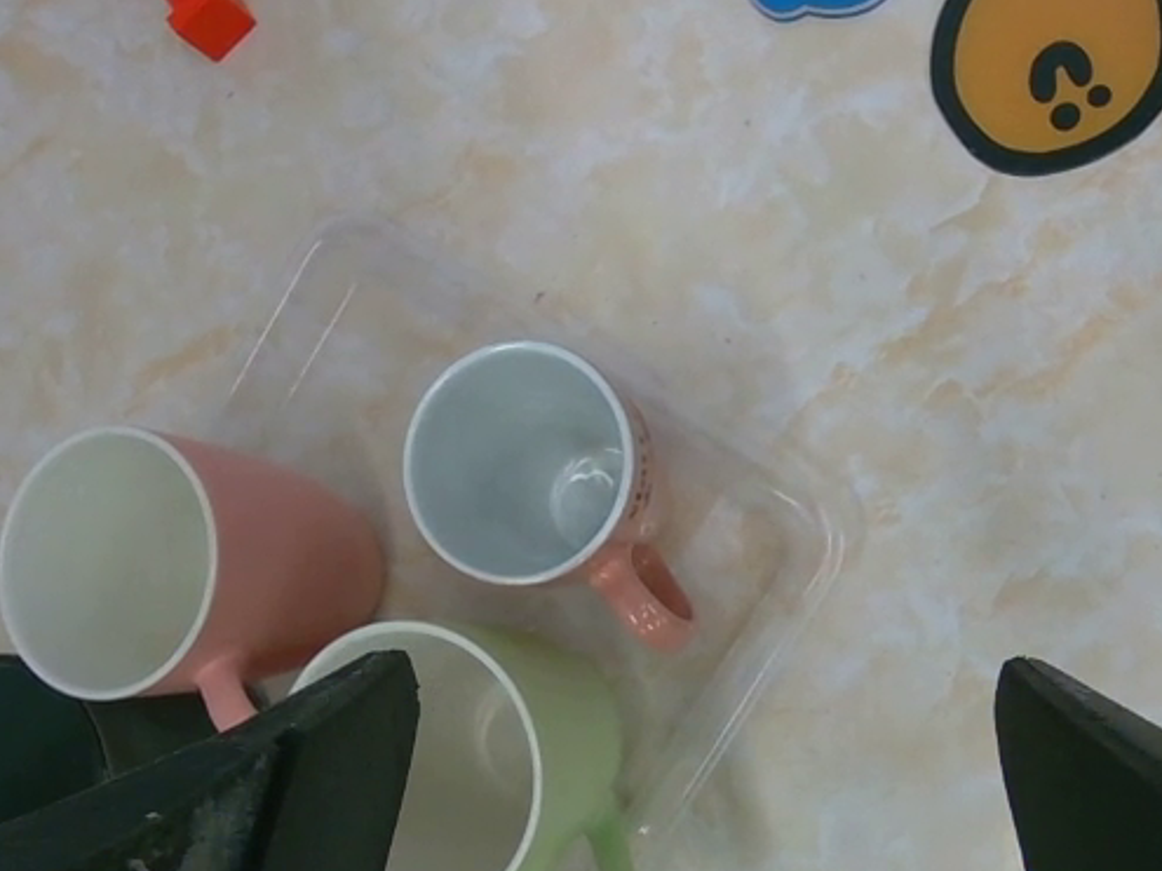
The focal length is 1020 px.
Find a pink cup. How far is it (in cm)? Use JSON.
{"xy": [165, 611], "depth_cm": 35.5}
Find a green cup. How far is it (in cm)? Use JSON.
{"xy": [491, 764], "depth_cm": 36.3}
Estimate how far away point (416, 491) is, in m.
0.289
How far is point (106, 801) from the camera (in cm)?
9.0
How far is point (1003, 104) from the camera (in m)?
0.341
